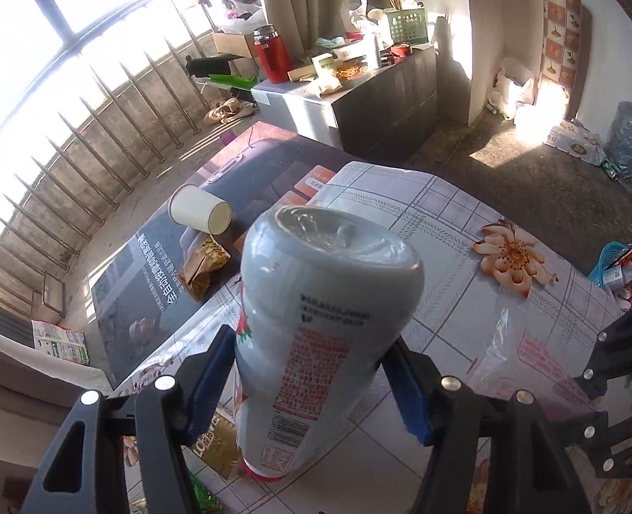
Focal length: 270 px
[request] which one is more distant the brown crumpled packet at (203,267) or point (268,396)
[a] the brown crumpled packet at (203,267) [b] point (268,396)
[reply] a
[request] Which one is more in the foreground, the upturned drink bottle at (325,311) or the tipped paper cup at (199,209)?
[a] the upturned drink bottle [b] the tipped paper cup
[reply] a
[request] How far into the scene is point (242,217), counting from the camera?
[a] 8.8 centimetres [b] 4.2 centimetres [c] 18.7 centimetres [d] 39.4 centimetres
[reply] d
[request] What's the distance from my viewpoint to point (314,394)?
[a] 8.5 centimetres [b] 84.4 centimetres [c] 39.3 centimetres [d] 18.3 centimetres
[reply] a
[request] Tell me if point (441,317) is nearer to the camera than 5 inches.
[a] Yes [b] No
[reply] b
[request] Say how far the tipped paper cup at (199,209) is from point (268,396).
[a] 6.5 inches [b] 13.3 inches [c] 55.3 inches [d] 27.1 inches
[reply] b
